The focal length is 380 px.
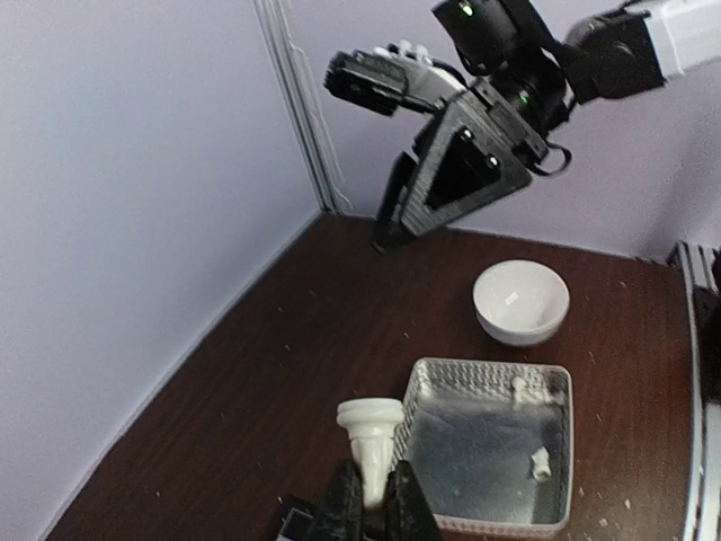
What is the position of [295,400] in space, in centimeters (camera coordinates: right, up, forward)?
(-9.6, -15.1, 46.3)

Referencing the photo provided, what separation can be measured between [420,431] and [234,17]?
2.344ft

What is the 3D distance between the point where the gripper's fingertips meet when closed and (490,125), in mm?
184

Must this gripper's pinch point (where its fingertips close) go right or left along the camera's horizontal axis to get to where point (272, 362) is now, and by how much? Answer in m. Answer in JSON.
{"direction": "left", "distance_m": 0.142}

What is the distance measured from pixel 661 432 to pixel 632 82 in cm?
35.3

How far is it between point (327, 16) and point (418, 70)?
48.6 cm

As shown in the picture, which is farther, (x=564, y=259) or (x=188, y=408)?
(x=564, y=259)

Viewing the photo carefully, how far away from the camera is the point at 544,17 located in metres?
0.409

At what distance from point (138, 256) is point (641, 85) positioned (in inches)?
24.41

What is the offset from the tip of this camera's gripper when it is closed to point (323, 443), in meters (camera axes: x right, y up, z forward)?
(-0.055, -0.133, 0.316)

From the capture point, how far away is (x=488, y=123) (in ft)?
0.633

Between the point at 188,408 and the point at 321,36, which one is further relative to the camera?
the point at 321,36

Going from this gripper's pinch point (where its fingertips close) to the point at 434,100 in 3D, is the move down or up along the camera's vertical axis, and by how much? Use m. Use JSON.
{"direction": "up", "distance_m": 0.174}

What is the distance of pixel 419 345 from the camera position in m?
0.489

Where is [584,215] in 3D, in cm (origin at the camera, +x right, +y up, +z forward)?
(36.9, 11.4, 58.0)

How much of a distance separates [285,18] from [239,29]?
0.097 m

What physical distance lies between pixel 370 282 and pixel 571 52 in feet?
1.476

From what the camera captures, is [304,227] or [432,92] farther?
[304,227]

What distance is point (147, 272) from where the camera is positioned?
510 millimetres

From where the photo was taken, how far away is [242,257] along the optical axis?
2.212 ft

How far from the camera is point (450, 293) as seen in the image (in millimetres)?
546

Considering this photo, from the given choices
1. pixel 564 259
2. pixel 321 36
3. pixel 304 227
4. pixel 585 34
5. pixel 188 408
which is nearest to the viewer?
pixel 585 34

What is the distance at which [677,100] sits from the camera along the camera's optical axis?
38.0 centimetres

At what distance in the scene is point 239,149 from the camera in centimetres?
62.1

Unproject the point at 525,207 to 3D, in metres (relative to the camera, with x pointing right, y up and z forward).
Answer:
(0.276, 0.132, 0.631)

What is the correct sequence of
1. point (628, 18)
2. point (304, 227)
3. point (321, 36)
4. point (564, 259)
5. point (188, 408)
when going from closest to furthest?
point (628, 18) < point (188, 408) < point (564, 259) < point (321, 36) < point (304, 227)

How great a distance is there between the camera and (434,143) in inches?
7.60
